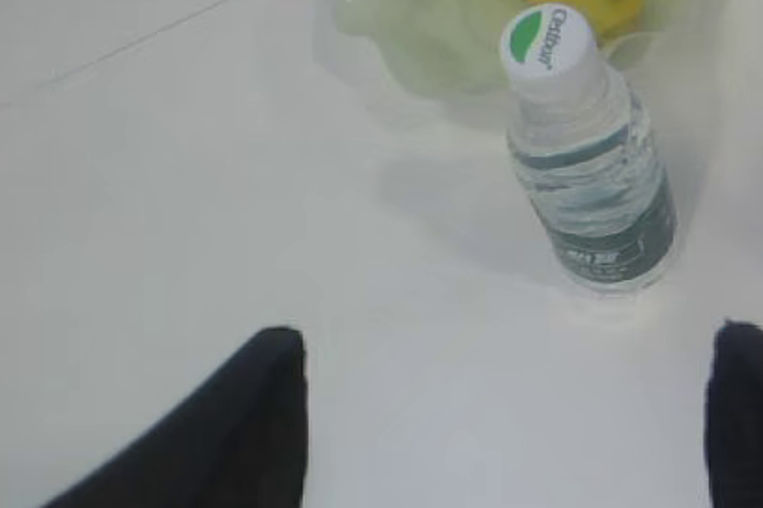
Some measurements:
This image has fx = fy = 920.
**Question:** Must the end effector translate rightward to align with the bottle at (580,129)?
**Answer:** Yes.

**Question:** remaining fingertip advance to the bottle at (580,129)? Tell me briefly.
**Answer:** Approximately 20.6 cm.

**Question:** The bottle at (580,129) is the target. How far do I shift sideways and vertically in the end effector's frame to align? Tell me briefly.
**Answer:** Move the gripper 2.9 cm right and 3.7 cm down.

